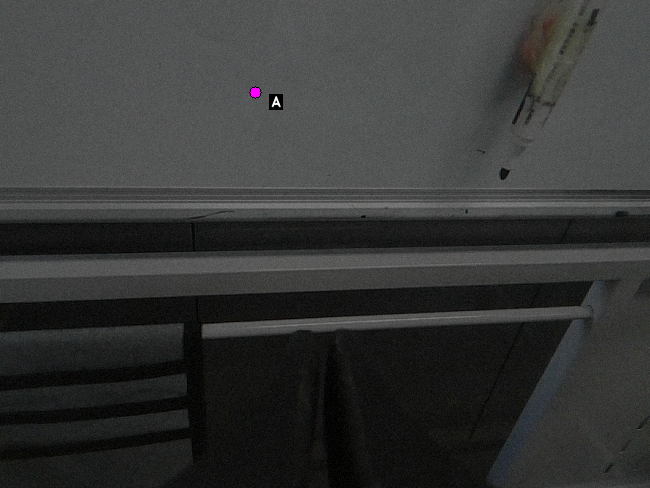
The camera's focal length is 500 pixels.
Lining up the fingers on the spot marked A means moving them 3.1 cm to the left and 4.7 cm up.
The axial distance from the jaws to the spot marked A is 14.8 cm.
